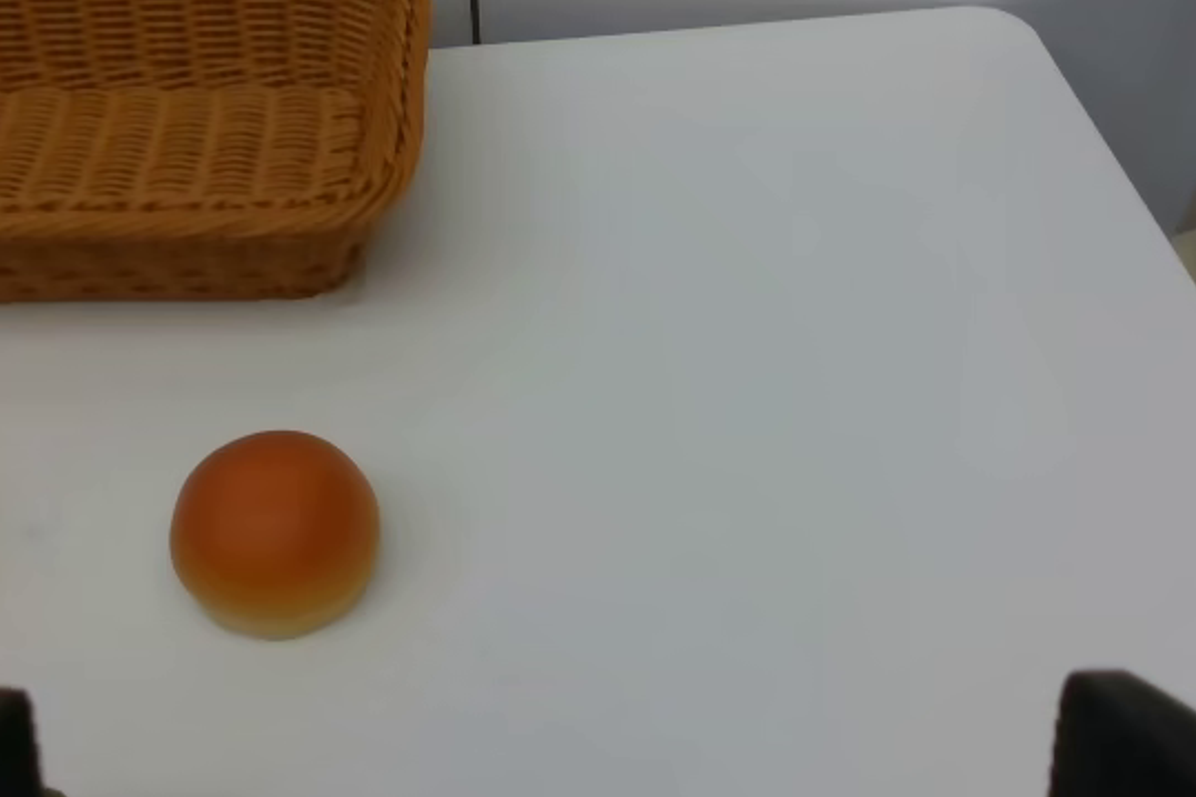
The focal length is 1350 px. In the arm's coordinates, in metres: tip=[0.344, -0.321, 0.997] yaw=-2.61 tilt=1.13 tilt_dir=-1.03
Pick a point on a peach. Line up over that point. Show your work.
Peach: at (274, 531)
Going straight down, the gripper lands: below the picture
Error right in the picture ≈ -0.070 m
Error up in the picture ≈ 0.189 m
Picture right, in the arm's axes = (cos(yaw), sin(yaw)) = (cos(-2.61), sin(-2.61)) = (-0.862, -0.507)
Picture up, in the arm's axes = (-sin(yaw), cos(yaw)) = (0.507, -0.862)
Move = error right × picture right + error up × picture up = -0.070 × (-0.862, -0.507) + 0.189 × (0.507, -0.862) = (0.156, -0.127) m
Goal = tip + move = (0.344, -0.321) + (0.156, -0.127) = (0.500, -0.448) m
Length of the move = √(0.156² + (-0.127)²) = 0.201 m
Already lined up (within 0.02 m)? 0.201 ≥ 0.02, so no
